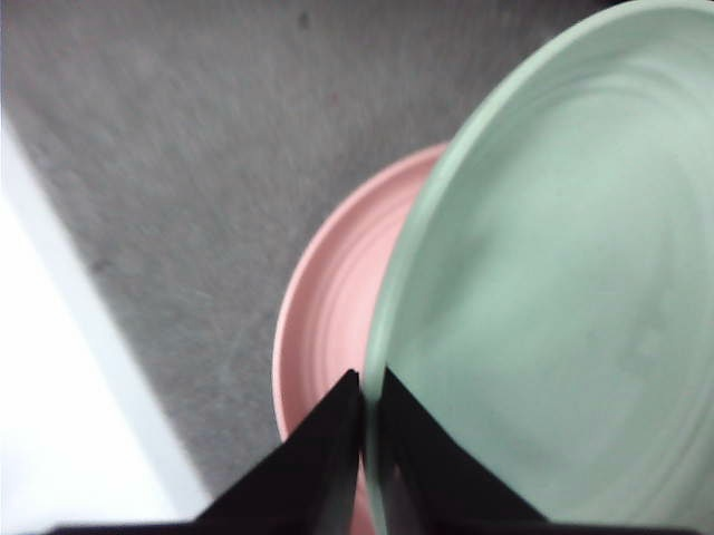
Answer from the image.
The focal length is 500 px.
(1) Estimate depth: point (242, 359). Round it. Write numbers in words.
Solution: Twenty-four centimetres
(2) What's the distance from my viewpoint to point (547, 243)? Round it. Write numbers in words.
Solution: Fourteen centimetres
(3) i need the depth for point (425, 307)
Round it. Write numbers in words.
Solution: Twelve centimetres
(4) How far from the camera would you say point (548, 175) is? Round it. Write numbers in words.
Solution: Thirteen centimetres
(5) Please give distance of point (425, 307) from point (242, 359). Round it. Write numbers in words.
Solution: Fourteen centimetres
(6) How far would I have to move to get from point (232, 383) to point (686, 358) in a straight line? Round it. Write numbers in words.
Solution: Nineteen centimetres
